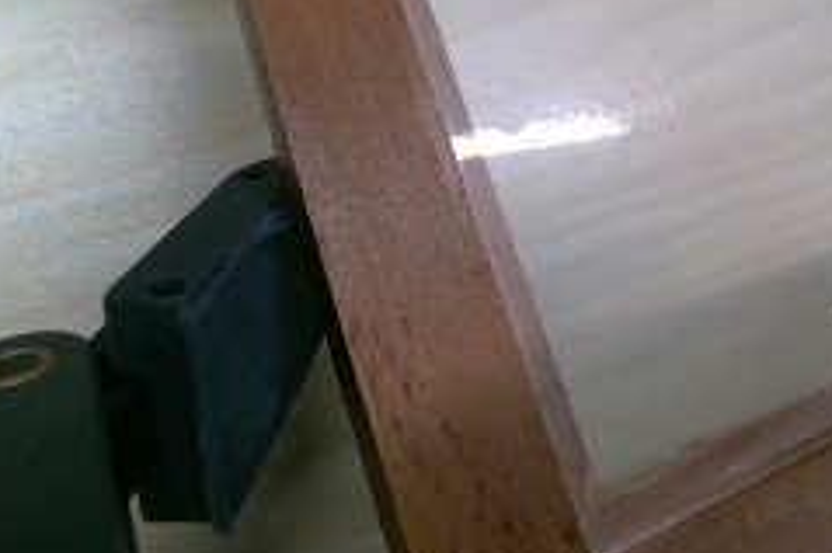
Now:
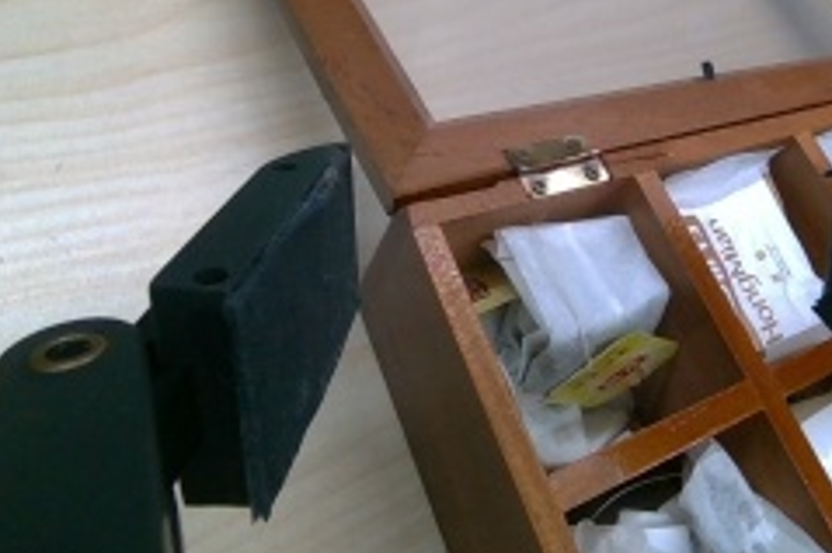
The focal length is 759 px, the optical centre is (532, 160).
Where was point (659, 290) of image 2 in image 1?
out of view
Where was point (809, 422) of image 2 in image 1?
out of view
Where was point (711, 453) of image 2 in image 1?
out of view
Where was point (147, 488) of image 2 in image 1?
on the gripper
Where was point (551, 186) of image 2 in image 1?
out of view
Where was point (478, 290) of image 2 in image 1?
out of view
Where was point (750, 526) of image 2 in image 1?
out of view
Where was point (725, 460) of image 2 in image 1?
out of view
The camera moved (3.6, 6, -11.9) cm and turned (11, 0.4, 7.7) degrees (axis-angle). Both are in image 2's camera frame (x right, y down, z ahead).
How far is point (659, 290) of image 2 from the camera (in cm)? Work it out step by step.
Match in image 1: out of view, so can't triangulate
Depth ~ 18.3 cm
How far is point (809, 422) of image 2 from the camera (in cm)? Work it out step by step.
Match in image 1: out of view, so can't triangulate
Depth ~ 18.7 cm
